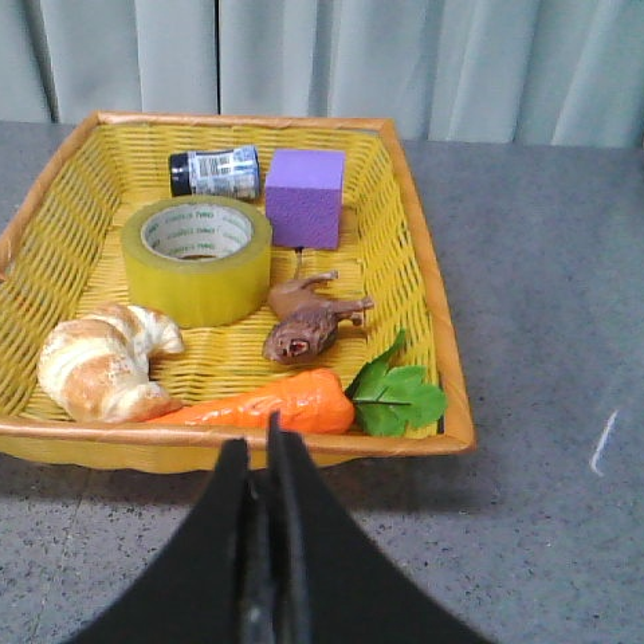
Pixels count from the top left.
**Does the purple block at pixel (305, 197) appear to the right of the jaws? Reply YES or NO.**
YES

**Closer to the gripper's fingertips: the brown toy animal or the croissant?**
croissant

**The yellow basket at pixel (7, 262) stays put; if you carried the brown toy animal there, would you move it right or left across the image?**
left

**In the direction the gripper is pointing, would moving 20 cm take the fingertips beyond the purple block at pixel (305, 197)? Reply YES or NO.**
NO

